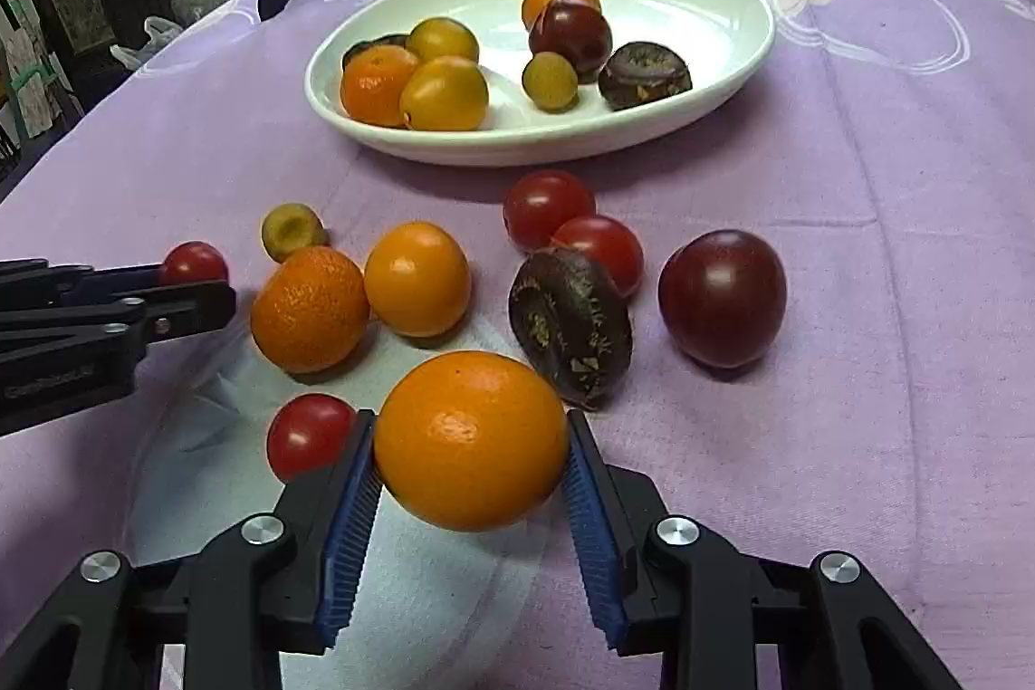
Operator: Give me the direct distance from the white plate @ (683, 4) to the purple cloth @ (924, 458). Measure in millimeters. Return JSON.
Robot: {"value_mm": 287}
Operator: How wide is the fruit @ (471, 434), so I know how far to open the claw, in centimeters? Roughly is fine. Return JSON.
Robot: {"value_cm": 4}
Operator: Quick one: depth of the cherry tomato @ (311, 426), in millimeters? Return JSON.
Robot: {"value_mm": 150}
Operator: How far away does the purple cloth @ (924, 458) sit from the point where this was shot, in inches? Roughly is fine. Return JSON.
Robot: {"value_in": 5}
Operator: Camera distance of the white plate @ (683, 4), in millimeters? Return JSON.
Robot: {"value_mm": 296}
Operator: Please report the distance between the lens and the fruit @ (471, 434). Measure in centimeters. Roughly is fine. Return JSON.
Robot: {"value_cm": 10}
